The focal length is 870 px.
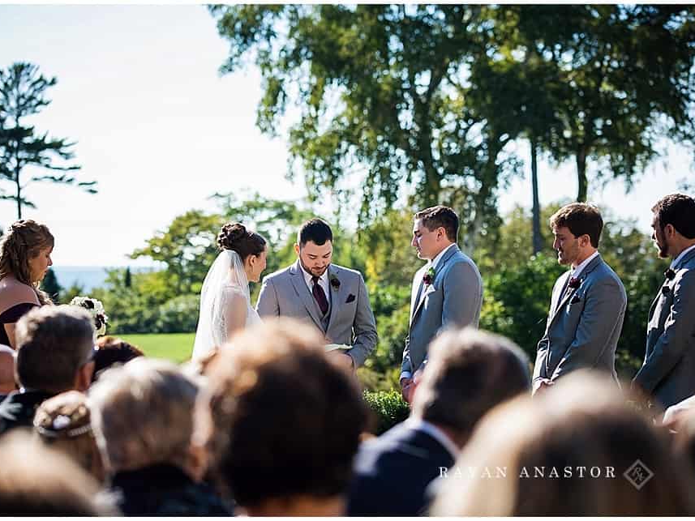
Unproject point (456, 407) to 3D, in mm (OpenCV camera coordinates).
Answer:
(374, 502, 2990)

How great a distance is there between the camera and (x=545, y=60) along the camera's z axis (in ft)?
74.9

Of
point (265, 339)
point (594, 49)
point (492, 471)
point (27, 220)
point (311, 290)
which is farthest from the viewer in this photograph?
point (594, 49)

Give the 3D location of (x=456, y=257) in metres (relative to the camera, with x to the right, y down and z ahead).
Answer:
(0.83, -0.02, 6.71)

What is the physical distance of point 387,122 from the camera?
22.2m

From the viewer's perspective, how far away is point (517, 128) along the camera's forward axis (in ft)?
71.5

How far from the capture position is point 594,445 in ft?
6.05

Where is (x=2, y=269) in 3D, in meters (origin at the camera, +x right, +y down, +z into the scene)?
(-2.41, 0.06, 6.08)

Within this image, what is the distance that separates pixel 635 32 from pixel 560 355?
17.4 meters

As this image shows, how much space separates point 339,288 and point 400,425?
13.8ft

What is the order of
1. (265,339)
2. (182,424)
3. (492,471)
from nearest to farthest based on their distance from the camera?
(492,471)
(265,339)
(182,424)

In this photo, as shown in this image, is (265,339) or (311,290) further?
(311,290)

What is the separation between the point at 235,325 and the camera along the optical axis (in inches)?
256

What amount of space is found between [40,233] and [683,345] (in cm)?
445

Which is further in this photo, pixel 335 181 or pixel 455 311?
pixel 335 181

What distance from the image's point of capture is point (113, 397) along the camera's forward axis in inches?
104

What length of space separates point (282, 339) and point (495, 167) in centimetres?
2102

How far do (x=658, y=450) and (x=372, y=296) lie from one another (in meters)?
19.2

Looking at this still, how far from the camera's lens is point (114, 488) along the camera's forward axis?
2653 mm

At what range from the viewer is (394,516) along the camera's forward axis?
288 cm

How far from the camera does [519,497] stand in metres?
1.88

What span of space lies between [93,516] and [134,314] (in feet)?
98.1

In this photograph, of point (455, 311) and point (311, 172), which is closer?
point (455, 311)
